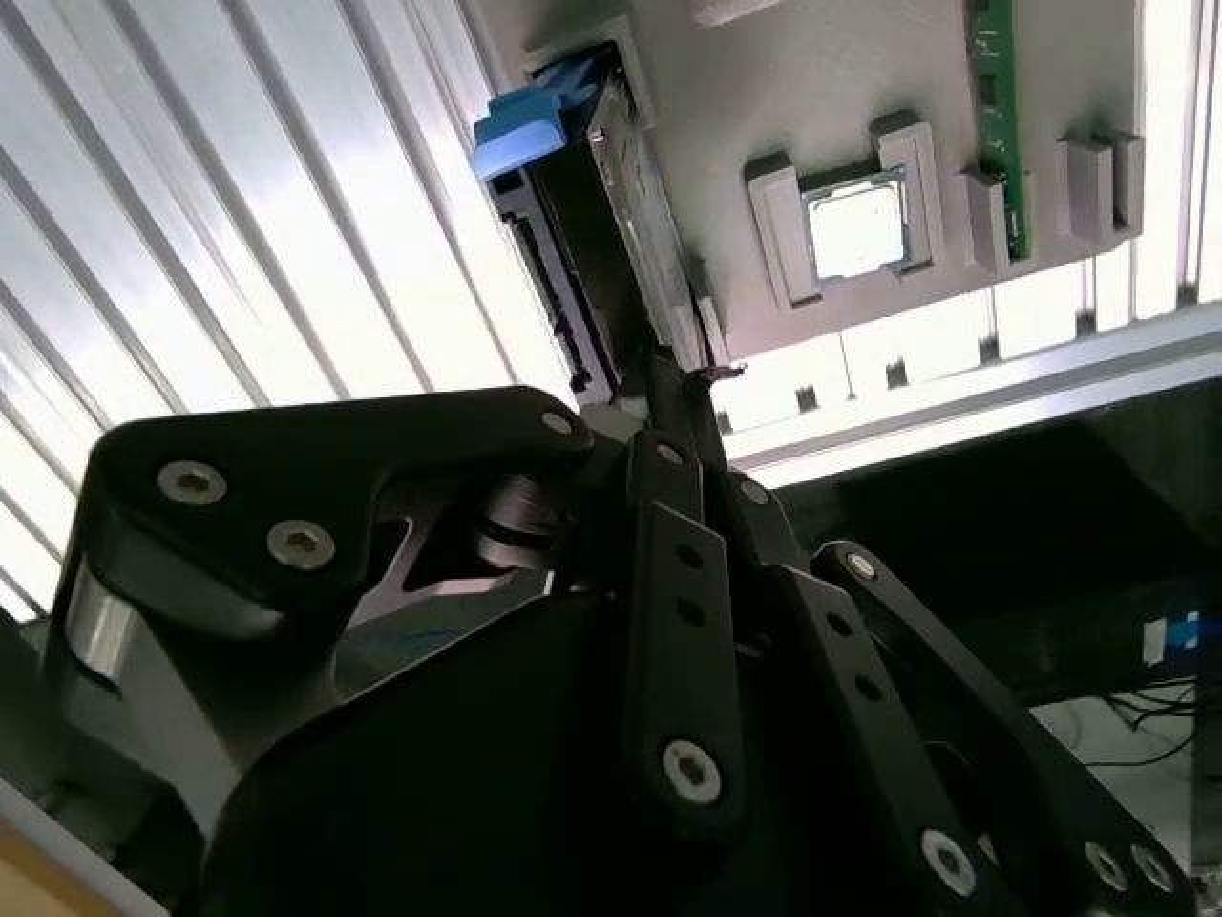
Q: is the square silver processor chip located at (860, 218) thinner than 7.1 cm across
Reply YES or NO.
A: YES.
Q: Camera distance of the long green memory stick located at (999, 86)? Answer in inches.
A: About 9.6 in from the camera.
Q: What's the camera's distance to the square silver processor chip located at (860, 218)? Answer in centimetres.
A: Depth: 27.5 cm.
